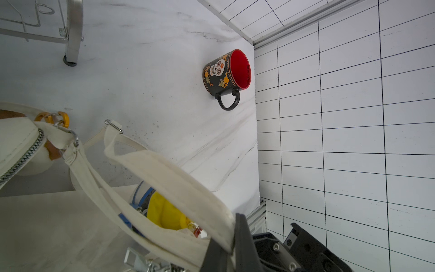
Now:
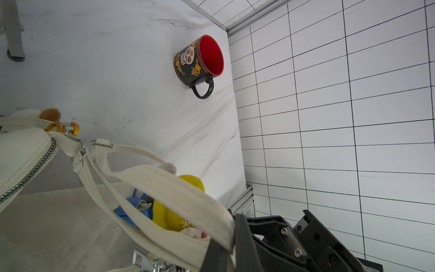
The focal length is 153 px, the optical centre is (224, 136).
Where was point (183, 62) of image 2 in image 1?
[212, 74]
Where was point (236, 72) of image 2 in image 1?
[259, 85]
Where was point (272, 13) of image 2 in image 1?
[302, 30]
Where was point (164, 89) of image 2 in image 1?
[191, 98]
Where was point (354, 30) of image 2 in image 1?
[391, 53]
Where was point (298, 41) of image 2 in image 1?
[327, 59]
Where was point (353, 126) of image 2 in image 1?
[385, 153]
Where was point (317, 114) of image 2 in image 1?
[343, 136]
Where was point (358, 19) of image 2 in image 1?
[396, 41]
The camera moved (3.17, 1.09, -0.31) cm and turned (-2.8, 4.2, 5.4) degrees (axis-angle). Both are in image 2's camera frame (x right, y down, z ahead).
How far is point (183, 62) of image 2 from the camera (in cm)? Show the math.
Match in image 1: (212, 74)
Lens distortion: small, but non-square pixels can throw off triangulation
Depth ≈ 42.2 cm
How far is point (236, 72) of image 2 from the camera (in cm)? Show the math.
Match in image 1: (259, 85)
Lens distortion: small
Corrected for the turn = (259, 85) rotated by (2.8, -4.2, -5.4) degrees = (243, 75)
Parallax in x = 243 − 236 = 7 px, too small to triangulate
Depth ≈ 74.0 cm
